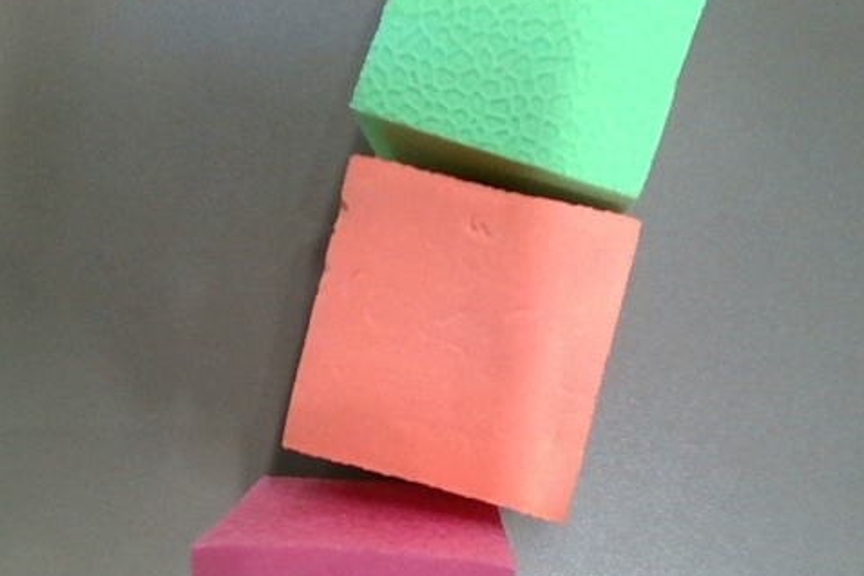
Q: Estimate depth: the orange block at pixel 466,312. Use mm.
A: The camera is separated from the orange block at pixel 466,312 by 138 mm.
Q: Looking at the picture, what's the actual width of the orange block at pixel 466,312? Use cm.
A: To grasp the orange block at pixel 466,312, the gripper must open about 5.8 cm.
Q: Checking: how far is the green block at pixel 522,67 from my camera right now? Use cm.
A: In camera coordinates, the green block at pixel 522,67 has a depth of 13.7 cm.
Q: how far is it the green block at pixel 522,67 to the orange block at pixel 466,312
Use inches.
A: Straight-line distance, the green block at pixel 522,67 to the orange block at pixel 466,312: 1.9 in.
